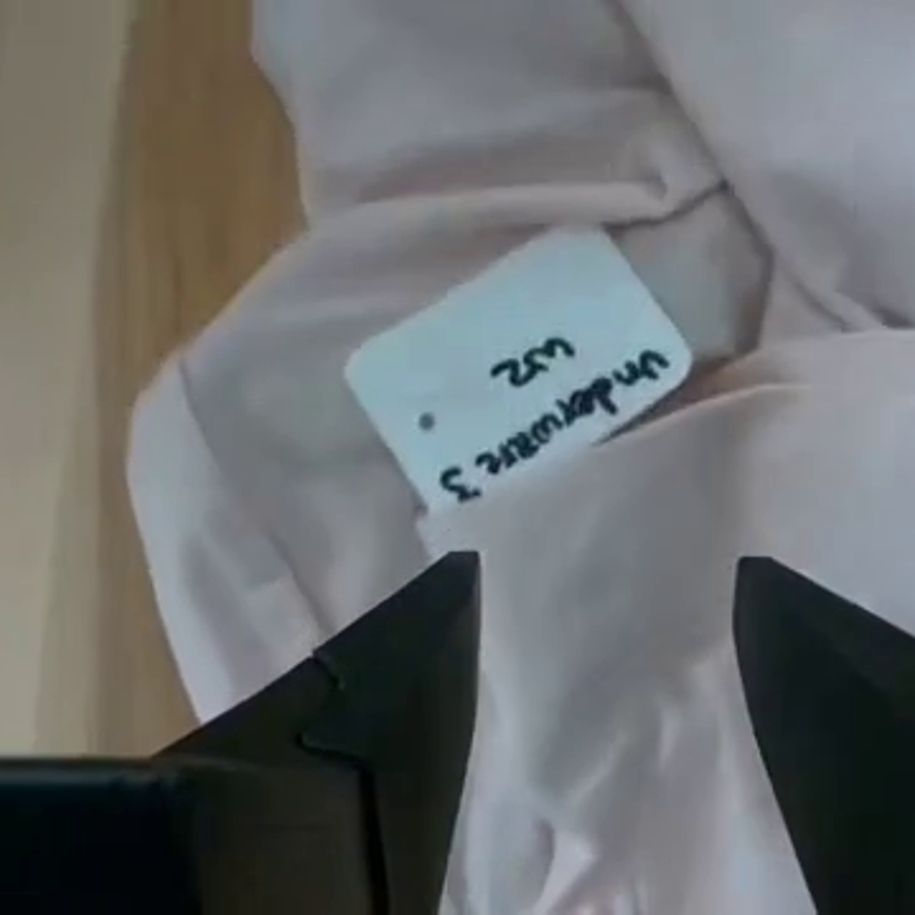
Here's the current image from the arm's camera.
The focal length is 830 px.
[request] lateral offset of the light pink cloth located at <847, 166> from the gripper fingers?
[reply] right by 0.041 meters
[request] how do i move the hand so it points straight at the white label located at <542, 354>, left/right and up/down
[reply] left by 0.009 meters; up by 0.026 meters
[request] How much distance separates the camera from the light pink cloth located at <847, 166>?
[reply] 0.134 meters
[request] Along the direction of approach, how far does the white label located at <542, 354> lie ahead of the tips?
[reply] 0.038 meters
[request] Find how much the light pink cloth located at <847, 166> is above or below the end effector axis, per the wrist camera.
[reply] up by 0.055 meters
